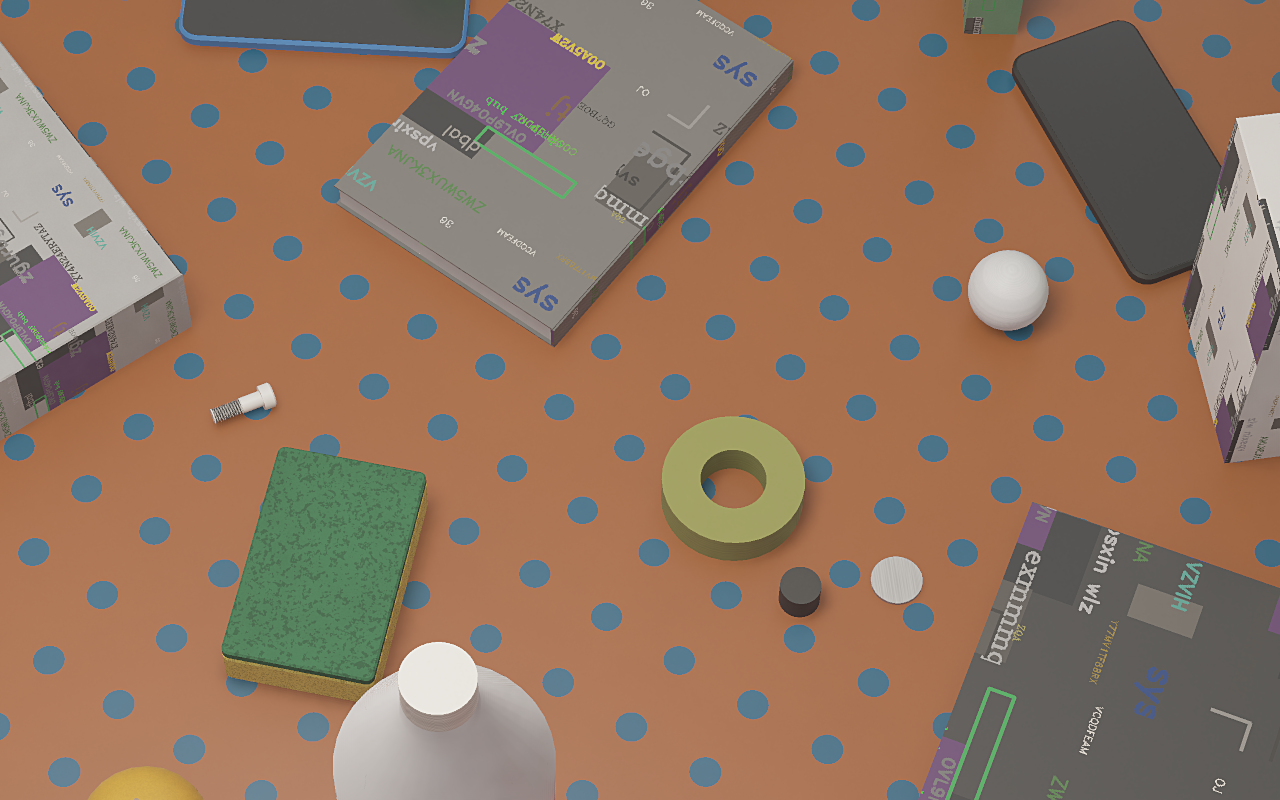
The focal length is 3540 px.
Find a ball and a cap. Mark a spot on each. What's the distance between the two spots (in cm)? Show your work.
Ball: at (1008, 290), depth ≈ 173.7 cm
Cap: at (799, 592), depth ≈ 167.8 cm
Difference in the image plane ≈ 17.9 cm
Depth difference = 173.7 - 167.8 = 5.9 cm
Distance = sqrt(difference in the image plane^2 + depth difference^2) = sqrt(17.9^2 + 5.9^2) = 18.8 cm
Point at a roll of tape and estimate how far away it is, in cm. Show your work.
Location: (744, 454)
Edge pixels: (733, 416), (733, 560)
Size in pixels = 560 - 416 = 144 px
Actual size ≈ 7.3 cm
Depth = focal length * actual size / size in pixels = 3540 * 7.3 / 144 = 179.5 cm
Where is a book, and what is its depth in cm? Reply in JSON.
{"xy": [562, 147], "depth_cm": 179.7}
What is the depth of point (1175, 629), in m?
1.677
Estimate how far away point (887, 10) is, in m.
1.863
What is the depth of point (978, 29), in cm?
185.2
